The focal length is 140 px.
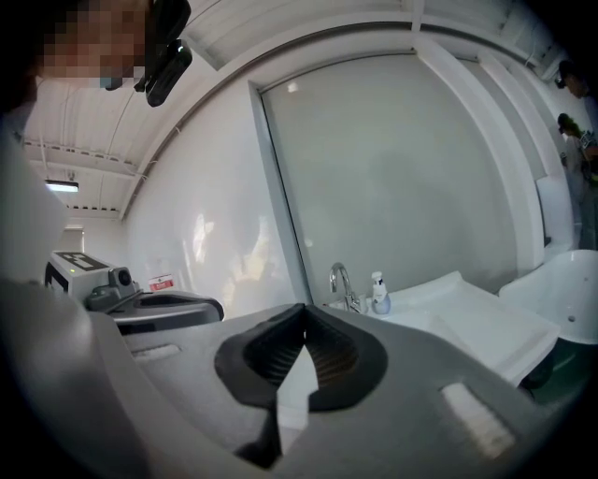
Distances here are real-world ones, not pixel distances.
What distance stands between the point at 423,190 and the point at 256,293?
1.120m

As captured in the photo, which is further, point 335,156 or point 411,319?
point 335,156

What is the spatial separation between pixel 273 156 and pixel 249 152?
0.167 m

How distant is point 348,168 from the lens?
75.1 centimetres

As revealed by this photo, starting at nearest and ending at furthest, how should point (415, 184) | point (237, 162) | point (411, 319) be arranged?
point (411, 319) < point (415, 184) < point (237, 162)

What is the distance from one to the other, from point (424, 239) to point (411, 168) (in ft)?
1.333

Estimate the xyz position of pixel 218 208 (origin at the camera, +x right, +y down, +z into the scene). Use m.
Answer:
(-0.549, -0.189, 0.856)

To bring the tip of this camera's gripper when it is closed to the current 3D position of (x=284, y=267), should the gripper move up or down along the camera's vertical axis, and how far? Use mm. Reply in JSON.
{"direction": "down", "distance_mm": 104}

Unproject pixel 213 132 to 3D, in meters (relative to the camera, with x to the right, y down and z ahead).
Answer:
(-0.719, -0.862, 0.902)

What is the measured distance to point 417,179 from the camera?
2.060ft

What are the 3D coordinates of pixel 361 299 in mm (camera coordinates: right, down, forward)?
(258, 269, 543)

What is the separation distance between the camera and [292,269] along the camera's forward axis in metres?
0.742

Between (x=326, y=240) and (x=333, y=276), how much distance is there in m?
0.363

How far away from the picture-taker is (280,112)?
887 millimetres

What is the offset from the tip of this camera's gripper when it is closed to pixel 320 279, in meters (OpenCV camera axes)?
(0.123, 0.200, 0.705)

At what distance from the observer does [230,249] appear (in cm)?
82.4

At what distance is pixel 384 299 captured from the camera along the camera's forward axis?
1.569 ft

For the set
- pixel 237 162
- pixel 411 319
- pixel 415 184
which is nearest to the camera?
pixel 411 319

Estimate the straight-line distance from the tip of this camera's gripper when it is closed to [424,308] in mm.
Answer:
649

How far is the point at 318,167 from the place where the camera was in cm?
80.7

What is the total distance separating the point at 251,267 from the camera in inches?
30.48

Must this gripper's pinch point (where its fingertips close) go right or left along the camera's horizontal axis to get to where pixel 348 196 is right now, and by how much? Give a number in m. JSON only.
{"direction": "right", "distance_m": 0.280}

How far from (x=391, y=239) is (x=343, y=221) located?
0.287 metres

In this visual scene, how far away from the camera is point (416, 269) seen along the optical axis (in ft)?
2.096

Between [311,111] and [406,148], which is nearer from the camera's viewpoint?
[406,148]

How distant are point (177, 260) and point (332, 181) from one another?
1462 millimetres

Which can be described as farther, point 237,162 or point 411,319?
point 237,162
